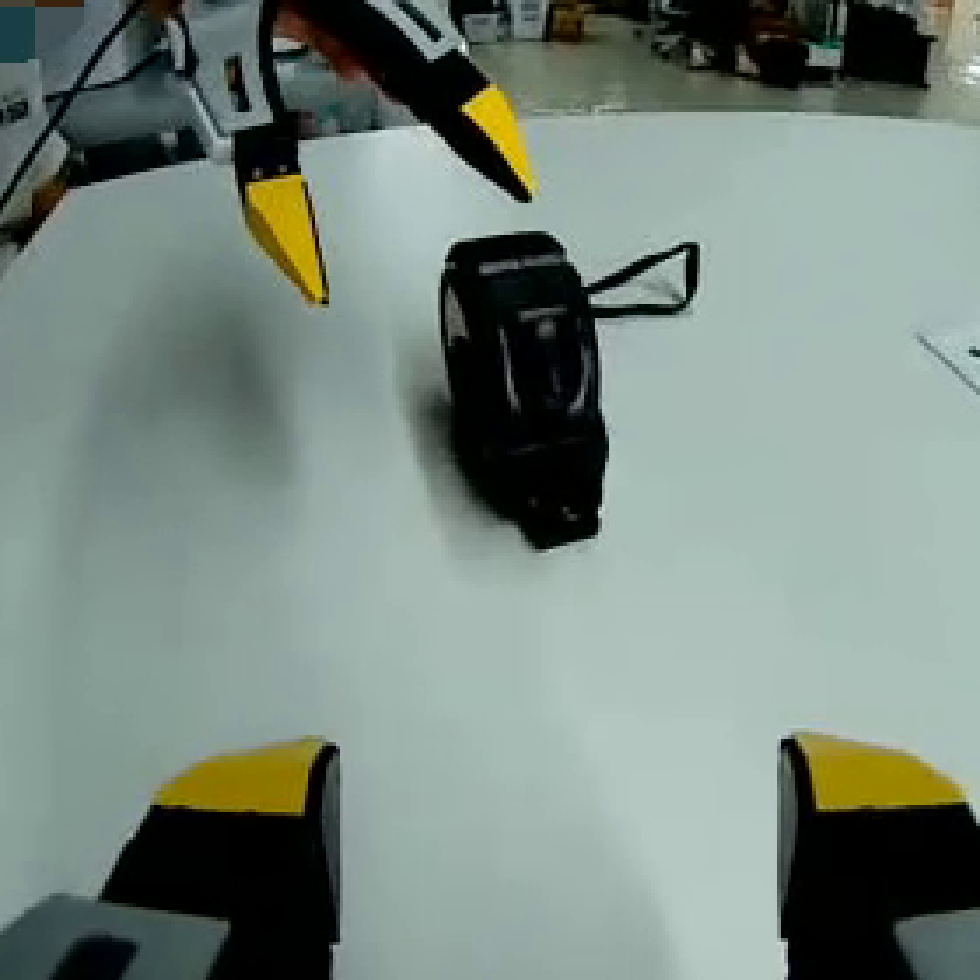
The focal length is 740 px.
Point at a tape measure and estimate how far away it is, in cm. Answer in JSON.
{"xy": [526, 372], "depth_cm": 24.0}
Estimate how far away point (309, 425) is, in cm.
30.7
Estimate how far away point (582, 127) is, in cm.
66.6
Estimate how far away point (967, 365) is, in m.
0.36
